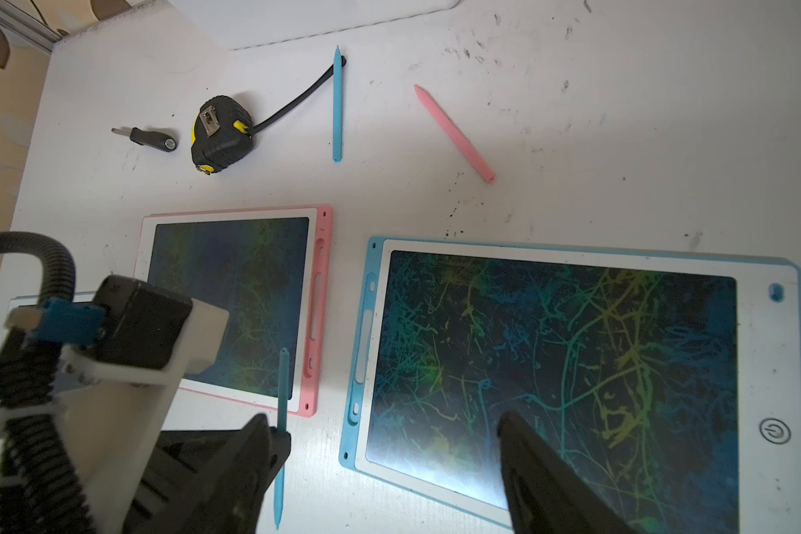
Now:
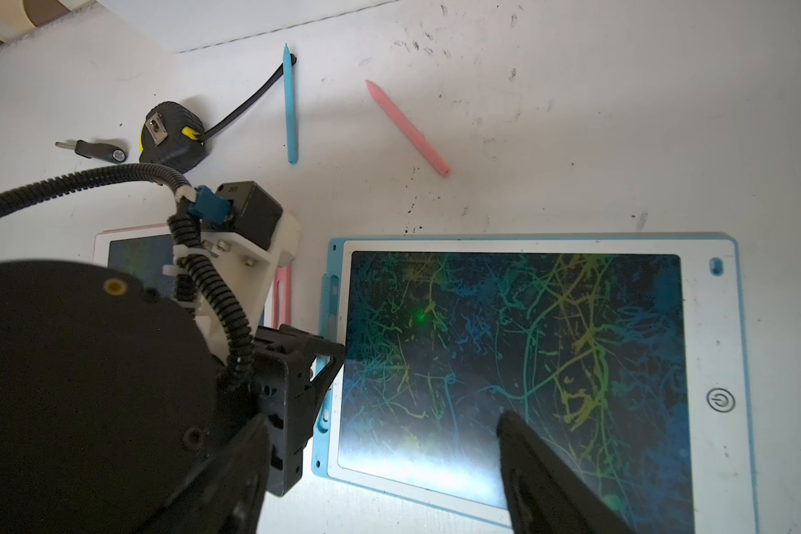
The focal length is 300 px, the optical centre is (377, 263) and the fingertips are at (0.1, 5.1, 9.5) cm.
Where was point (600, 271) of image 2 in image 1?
[649, 288]
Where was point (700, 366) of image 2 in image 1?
[754, 394]
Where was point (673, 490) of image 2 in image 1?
[717, 519]
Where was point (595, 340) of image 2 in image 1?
[639, 357]
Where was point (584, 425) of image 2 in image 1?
[623, 443]
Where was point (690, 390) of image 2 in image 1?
[741, 417]
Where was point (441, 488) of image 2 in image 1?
[470, 492]
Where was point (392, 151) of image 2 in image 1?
[436, 155]
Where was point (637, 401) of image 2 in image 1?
[682, 424]
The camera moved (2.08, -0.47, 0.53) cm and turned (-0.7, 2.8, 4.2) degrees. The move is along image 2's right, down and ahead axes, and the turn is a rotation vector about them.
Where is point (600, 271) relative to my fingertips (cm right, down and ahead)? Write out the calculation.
Match in image 1: (649, 288)
Lens distortion: small
Without the rotation = (649, 288) rotated by (0.7, -2.8, -4.2) degrees = (624, 265)
Shift in x = 624 - 600 = 24 px
Pixels from centre = 624 - 377 = 247 px
Depth = (focal length × move right - pixels from centre × move ahead) / shift = (300 × 2.08 - 247 × 0.53) / 24 = (624 - 130.91) / 24 = 493.09 / 24 = 20.5 cm
Right of the camera = (x - centre x) × depth / focal length = (600 - 377) × 20.5 / 300 = 15.2 cm
Down from the camera = (y - centre y) × depth / focal length = (271 - 263) × 20.5 / 300 = 0.5 cm
Offset = (right, down, depth) - fingertips = (15.2, 0.5, 20.5) - (0.1, 5.1, 9.5) = (15.1, -4.6, 11.0) cm
Between the fingers? no
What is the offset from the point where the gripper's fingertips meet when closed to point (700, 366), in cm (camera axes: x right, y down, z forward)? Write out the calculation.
Match in image 1: (754, 394)
Lens distortion: small
Without the rotation = (754, 394) rotated by (0.7, -2.8, -4.2) degrees = (725, 357)
Shift in x = 725 - 700 = 25 px
Pixels from centre = 725 - 377 = 348 px
Depth = (focal length × move right - pixels from centre × move ahead) / shift = (300 × 2.08 - 348 × 0.53) / 25 = (624 - 184.44) / 25 = 439.56 / 25 = 17.6 cm
Right of the camera ≈ 19.0 cm
Down from the camera ≈ 5.7 cm
Offset = (right, down, depth) - fingertips = (19.0, 5.7, 17.6) - (0.1, 5.1, 9.5) = (18.9, 0.6, 8.1) cm
Between the fingers? no
